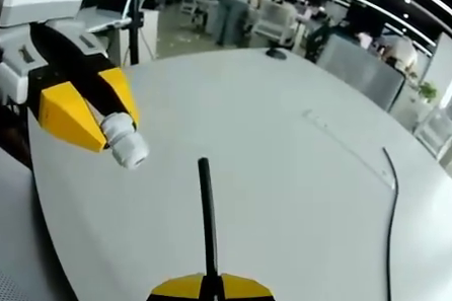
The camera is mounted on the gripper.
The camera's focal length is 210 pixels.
### How far off is the pale cylinder located at (124, 141) from whoever took this picture?
A) 46 inches
B) 10 inches
C) 21 inches
D) 4 inches
D

